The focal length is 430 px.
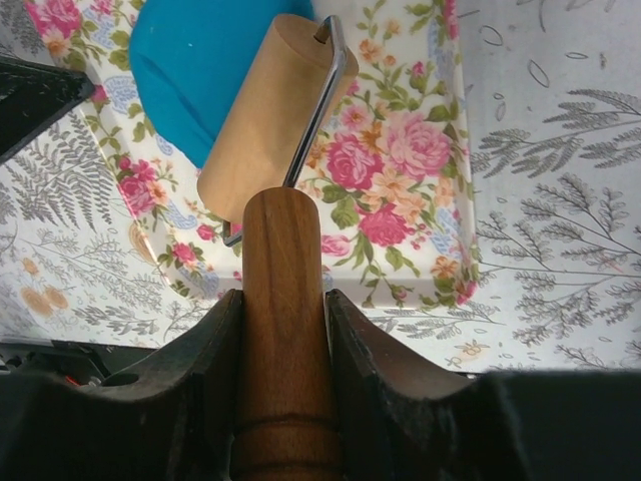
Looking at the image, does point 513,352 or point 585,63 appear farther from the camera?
point 513,352

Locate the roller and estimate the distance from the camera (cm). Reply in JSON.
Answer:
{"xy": [271, 110], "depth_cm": 17.5}

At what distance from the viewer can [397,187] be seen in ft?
0.745

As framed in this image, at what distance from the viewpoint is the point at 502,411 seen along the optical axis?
0.033 metres

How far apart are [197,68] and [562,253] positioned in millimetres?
207

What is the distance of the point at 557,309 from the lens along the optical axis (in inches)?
9.37

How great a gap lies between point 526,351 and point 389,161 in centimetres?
14.0

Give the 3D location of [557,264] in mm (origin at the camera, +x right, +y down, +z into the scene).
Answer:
(118, 12, 224)

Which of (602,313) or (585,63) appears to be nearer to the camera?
(585,63)

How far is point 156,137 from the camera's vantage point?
26.0 cm

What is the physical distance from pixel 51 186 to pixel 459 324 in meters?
0.312

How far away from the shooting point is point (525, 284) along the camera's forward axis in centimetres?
23.6

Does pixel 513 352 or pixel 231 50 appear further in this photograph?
pixel 513 352

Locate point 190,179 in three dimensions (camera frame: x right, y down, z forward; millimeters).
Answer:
(-82, -38, 270)

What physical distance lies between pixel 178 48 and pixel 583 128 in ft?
0.634

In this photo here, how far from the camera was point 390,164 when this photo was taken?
22.2cm

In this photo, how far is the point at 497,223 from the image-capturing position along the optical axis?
223mm

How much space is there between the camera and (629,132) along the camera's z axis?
184 mm
